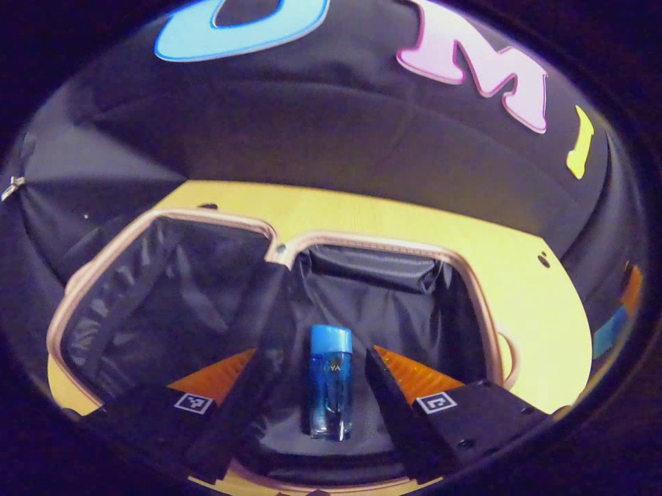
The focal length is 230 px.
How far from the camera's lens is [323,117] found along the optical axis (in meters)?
0.284

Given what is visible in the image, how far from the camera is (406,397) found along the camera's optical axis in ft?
0.237

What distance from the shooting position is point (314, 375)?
13.9 centimetres

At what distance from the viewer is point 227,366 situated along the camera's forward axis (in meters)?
0.095

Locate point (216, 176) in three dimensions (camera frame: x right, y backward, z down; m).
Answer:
(-0.234, -0.390, -0.170)

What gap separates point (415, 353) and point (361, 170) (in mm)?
338

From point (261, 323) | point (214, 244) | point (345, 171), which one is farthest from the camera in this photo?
point (345, 171)

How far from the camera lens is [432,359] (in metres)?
0.187

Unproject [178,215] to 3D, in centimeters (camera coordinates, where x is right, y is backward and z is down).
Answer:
(-22.4, -26.7, -5.7)

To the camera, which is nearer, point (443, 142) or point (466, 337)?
point (466, 337)

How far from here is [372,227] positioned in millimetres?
380

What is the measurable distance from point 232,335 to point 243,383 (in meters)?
0.070

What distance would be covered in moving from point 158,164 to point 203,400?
51.9cm

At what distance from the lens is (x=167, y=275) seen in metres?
0.203

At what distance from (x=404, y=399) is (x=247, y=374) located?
0.260 ft

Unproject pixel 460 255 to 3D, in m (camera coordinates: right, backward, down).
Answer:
(0.161, -0.241, 0.010)

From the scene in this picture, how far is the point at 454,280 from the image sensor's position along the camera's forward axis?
23.9 cm

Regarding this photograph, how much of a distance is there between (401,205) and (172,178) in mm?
515

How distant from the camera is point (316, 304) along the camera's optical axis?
224mm

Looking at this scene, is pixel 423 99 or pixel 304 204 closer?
pixel 423 99

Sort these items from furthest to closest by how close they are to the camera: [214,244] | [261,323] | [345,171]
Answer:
[345,171], [214,244], [261,323]

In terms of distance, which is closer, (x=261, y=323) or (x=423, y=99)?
(x=261, y=323)

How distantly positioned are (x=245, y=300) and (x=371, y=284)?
147mm
